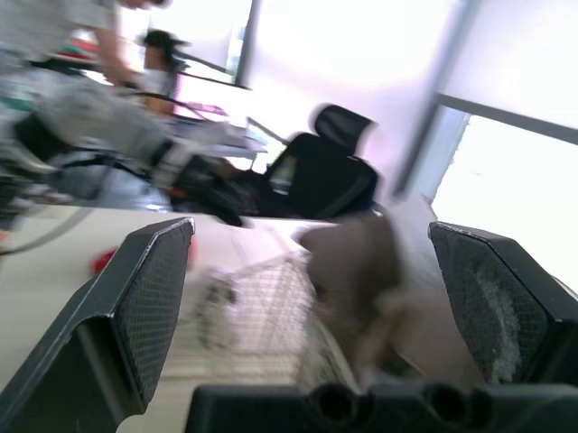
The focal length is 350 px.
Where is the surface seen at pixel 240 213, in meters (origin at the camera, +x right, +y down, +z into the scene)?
(-0.057, -0.003, 0.446)

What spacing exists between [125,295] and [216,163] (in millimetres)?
387

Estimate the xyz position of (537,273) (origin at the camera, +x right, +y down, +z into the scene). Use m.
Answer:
(0.048, 0.011, 0.066)

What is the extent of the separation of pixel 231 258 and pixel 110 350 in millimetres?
631

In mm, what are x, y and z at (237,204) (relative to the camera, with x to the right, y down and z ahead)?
(-61, -14, 442)

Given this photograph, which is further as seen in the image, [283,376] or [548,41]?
[548,41]

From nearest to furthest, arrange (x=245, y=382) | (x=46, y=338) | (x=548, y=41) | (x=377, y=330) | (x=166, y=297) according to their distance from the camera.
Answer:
(x=46, y=338), (x=166, y=297), (x=377, y=330), (x=245, y=382), (x=548, y=41)

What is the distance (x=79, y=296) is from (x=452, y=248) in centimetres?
8.5

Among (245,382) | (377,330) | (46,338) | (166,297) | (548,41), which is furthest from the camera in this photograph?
(548,41)

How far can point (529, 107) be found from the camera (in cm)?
94.6

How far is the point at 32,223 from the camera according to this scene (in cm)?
61.8

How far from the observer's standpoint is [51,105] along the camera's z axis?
0.392 metres

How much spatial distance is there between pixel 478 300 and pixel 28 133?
469mm

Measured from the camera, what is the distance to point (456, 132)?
3.830 feet

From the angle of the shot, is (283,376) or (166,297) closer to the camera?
(166,297)

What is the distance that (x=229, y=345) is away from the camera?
0.481 meters

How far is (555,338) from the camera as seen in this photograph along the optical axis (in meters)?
0.058

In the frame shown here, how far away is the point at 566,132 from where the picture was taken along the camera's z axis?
34.80 inches

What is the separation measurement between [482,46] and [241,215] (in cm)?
101.4

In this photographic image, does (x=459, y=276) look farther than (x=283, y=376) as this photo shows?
No

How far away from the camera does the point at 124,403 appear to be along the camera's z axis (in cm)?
6.8

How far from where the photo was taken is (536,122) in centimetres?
93.7

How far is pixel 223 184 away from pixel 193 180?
3.6cm
